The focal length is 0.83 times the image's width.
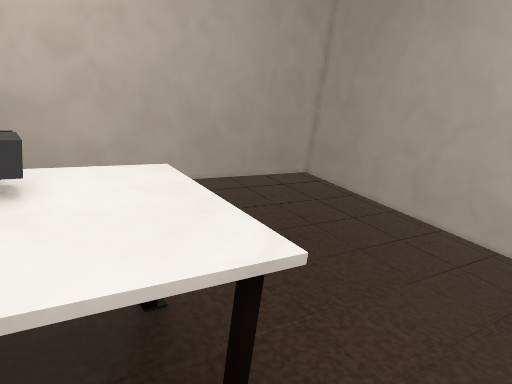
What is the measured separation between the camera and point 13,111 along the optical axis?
3.548 metres

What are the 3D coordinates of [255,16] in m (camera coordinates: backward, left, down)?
(-4.580, 0.005, -1.879)

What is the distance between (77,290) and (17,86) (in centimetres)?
312.1

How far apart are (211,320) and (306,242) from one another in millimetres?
1378

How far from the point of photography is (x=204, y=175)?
4844 millimetres

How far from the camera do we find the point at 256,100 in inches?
194.18

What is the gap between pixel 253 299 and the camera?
1.512 metres

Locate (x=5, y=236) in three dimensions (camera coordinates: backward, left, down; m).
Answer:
(-1.233, 0.722, 0.128)

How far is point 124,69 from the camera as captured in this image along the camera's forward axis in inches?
155.96

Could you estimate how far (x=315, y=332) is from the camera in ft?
7.610

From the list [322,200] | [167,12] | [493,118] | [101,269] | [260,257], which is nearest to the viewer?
[101,269]

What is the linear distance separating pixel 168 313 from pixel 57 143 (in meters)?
2.278

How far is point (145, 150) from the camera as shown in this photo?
4335mm

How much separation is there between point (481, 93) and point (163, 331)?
339.6 centimetres

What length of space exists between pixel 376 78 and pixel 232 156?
1833 mm

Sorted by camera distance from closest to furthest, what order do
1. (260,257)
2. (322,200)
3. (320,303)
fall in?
(260,257), (320,303), (322,200)

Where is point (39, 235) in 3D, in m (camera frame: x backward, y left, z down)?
(-1.267, 0.641, 0.129)

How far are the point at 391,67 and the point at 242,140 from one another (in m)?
1.814

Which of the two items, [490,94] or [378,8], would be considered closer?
[490,94]

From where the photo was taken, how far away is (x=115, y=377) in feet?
5.980

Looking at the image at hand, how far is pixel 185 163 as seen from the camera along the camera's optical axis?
15.261 ft

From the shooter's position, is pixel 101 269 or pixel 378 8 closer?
pixel 101 269

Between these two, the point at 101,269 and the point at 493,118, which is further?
the point at 493,118
